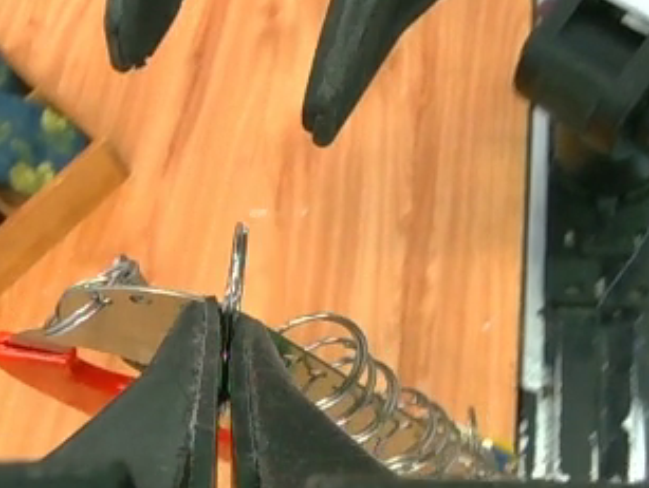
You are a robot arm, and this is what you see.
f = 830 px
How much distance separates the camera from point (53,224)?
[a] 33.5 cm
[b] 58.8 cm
[b]
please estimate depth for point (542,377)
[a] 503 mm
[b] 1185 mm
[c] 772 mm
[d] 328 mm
[a]
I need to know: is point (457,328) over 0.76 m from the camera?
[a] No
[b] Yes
[a]
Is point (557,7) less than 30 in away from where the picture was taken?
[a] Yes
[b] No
[a]
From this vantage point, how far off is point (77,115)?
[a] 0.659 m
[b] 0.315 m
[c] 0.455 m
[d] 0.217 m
[a]
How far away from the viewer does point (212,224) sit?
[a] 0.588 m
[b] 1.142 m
[a]
